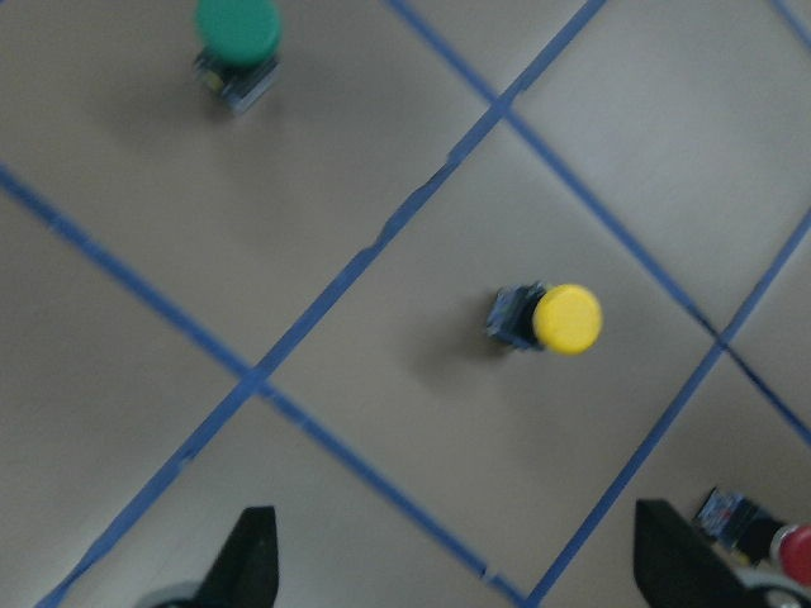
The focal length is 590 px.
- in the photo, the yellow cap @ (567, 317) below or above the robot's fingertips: above
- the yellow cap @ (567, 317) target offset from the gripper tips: 2.8 inches right, 1.5 inches up and 5.8 inches forward
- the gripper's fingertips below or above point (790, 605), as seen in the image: above
